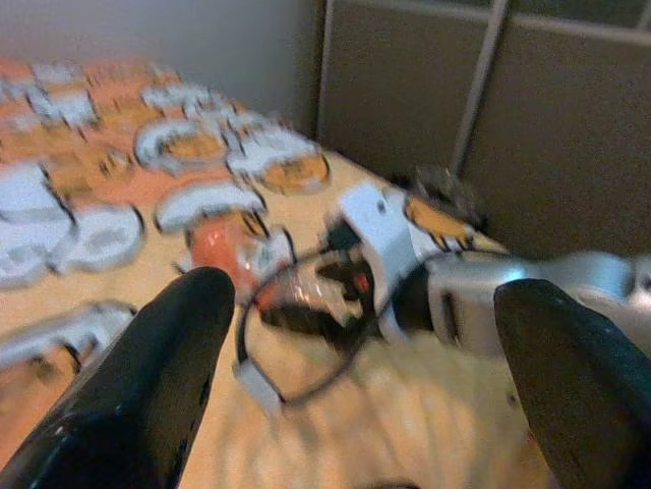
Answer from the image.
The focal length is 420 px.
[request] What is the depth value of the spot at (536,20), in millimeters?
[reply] around 978 millimeters
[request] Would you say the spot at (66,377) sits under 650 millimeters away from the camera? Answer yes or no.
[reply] yes
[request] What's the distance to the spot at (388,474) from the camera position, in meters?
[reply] around 0.293 meters
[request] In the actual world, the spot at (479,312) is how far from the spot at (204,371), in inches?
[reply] around 8.0 inches
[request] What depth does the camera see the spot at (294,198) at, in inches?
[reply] around 21.6 inches
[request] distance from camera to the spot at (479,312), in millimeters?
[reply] around 253 millimeters
